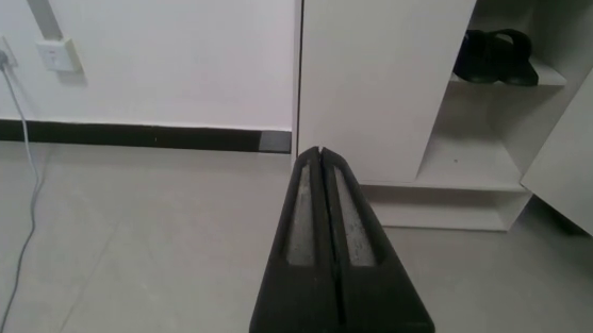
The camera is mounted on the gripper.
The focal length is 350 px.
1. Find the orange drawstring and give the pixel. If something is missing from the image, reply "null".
null
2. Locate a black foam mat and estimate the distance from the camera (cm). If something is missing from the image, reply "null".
null
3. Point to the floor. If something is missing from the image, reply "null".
(112, 256)
